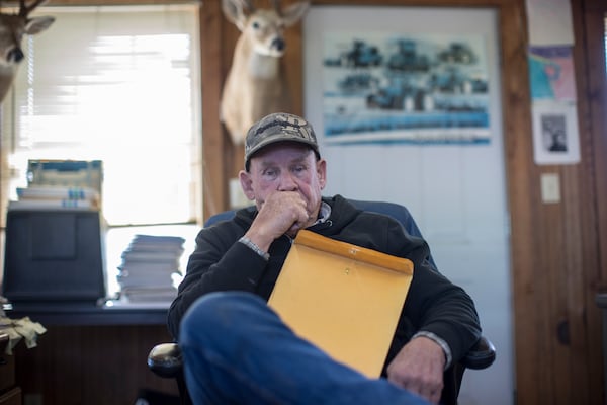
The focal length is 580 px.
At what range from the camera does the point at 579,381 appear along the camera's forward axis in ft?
9.12

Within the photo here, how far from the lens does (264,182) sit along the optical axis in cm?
146

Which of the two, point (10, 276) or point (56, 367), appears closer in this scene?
point (10, 276)

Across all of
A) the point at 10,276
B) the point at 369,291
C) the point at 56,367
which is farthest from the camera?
the point at 56,367

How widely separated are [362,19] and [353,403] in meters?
2.35

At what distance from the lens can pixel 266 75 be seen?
2.70 metres

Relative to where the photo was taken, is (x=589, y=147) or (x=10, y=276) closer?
(x=10, y=276)

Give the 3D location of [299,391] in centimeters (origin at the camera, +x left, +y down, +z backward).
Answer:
(1, 28, -86)

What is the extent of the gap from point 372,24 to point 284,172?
166cm

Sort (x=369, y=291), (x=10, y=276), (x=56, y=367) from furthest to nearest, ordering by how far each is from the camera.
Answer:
(x=56, y=367)
(x=10, y=276)
(x=369, y=291)

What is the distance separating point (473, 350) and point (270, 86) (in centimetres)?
176

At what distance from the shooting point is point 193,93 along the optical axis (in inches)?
110

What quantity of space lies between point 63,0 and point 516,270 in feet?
8.26

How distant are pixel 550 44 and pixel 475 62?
0.37 metres

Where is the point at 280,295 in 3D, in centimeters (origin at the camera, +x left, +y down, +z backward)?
(5, 20, -123)

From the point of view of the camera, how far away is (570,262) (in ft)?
9.28

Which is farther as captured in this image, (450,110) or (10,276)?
(450,110)

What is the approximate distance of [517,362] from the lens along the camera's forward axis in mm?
2785

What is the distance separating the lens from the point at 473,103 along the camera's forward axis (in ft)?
9.39

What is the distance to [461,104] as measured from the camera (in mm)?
2857

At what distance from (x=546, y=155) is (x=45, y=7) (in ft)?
8.24

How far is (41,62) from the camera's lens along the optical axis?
278 cm

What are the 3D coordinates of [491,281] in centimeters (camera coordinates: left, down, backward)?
(-91, 38, -282)
